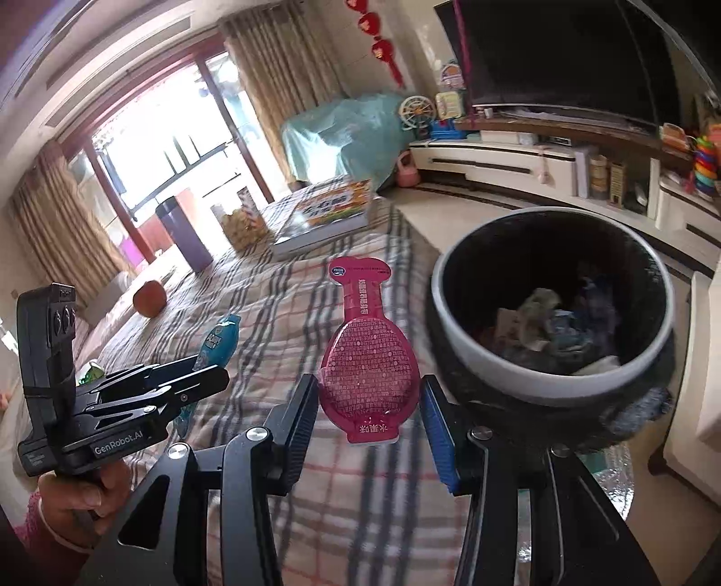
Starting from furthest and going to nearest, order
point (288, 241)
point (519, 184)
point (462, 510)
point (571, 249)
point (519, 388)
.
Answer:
point (519, 184) → point (288, 241) → point (571, 249) → point (519, 388) → point (462, 510)

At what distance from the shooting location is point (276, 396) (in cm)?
21.5

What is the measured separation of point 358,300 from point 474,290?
0.486ft

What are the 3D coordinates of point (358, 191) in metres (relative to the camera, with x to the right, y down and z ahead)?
(-0.014, -0.206, 0.455)

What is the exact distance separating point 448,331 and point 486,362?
40 mm

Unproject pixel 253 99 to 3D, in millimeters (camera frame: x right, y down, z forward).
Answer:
(-1000, -1858, 1779)

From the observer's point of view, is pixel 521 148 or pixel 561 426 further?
pixel 521 148

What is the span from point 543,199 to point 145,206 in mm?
4312

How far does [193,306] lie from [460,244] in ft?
1.455

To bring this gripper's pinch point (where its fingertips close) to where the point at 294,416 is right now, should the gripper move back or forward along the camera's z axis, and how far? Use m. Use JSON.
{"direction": "back", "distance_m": 0.041}

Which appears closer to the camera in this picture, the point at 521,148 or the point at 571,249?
the point at 571,249

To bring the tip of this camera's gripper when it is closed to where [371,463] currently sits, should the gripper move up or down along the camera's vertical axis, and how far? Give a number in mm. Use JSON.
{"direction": "down", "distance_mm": 54}

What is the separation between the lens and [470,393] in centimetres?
16.1

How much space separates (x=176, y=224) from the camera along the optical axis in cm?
50.3

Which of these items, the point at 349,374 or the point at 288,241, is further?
the point at 288,241

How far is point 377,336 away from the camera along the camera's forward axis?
0.127m

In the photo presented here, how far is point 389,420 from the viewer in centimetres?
11.1

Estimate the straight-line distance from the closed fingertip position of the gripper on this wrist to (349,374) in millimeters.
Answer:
17

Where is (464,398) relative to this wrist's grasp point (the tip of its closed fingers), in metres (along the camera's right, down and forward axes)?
(0.060, 0.019, 0.031)

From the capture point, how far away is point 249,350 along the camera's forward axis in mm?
271

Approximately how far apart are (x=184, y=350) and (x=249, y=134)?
263.8 cm

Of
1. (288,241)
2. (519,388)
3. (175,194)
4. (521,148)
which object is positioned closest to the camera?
(519,388)

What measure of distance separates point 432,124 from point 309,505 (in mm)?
1944

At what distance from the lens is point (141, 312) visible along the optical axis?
1.614 ft

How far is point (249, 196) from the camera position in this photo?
0.508 meters

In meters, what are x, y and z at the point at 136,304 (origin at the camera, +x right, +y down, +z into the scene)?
(-0.532, -0.013, 0.480)

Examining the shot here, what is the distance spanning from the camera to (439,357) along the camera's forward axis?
187 mm
